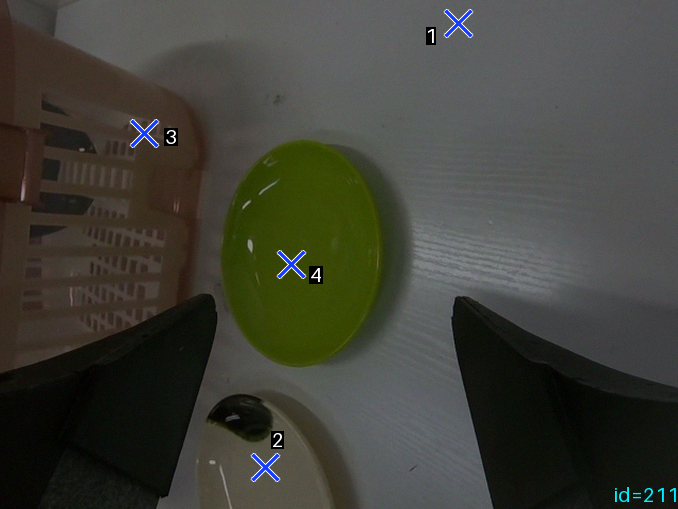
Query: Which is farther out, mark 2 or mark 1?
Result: It's mark 2.
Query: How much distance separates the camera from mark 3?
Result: Close to 31.9 cm.
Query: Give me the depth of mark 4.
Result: I'd estimate 29.6 cm.
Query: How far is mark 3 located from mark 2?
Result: Around 26.9 cm, point to point.
